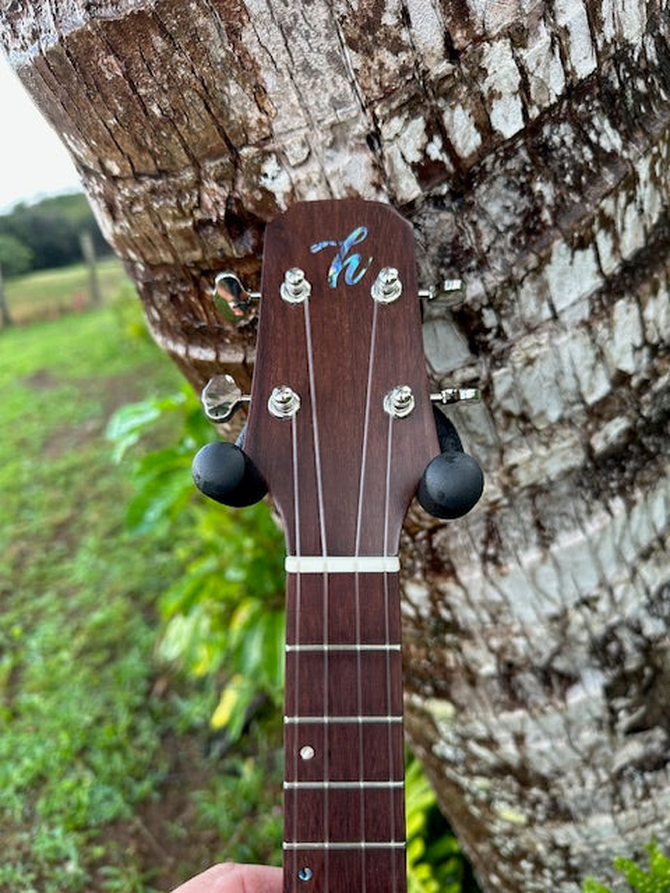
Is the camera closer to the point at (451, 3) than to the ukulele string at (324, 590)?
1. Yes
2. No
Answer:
1
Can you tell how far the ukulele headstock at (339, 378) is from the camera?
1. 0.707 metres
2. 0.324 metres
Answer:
2
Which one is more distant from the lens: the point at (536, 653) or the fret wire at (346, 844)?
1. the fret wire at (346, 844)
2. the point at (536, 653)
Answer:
2
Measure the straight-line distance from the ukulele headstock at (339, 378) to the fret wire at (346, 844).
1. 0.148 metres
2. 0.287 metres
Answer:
1
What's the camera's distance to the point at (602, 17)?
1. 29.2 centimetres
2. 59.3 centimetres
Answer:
1
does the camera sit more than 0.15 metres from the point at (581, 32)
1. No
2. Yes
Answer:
2
